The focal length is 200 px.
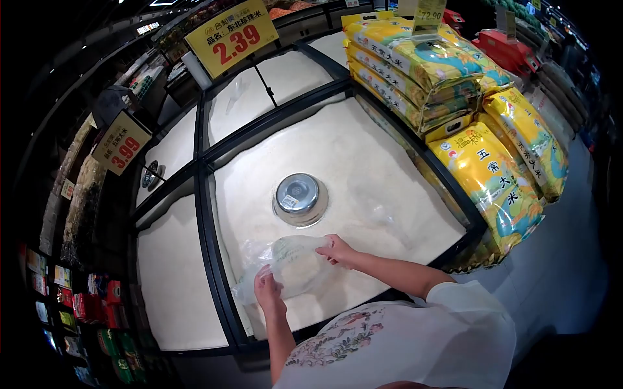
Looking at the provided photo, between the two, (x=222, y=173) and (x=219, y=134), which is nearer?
(x=222, y=173)

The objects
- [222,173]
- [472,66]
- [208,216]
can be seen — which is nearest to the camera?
[472,66]

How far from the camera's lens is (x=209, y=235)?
60.9cm

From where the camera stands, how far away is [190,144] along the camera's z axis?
109.1 centimetres

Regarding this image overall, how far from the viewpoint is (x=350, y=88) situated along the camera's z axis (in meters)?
0.811

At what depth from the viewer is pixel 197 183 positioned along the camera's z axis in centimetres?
72.7

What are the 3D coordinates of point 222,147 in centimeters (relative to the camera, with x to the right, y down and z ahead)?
(-42.1, -18.6, 79.9)

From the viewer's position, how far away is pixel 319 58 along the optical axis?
1.016 meters

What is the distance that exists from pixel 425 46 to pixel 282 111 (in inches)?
23.93

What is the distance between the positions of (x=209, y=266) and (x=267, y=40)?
32.91 inches

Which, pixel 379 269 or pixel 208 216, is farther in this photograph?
pixel 208 216

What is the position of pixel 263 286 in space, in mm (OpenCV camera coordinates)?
(-119, 213, 392)

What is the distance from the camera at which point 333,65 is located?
0.904 m

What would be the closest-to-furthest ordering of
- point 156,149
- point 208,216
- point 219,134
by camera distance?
point 208,216 < point 219,134 < point 156,149

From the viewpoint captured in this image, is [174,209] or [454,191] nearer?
[454,191]

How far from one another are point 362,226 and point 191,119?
1.404 meters

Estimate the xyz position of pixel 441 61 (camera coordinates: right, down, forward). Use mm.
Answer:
(353, -365, 399)

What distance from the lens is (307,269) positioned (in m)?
0.543

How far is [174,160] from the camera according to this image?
1070 mm

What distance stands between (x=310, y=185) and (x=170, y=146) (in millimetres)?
1200

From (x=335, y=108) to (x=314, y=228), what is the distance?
1.769ft

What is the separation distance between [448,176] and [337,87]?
583mm

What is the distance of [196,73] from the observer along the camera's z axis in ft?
3.542
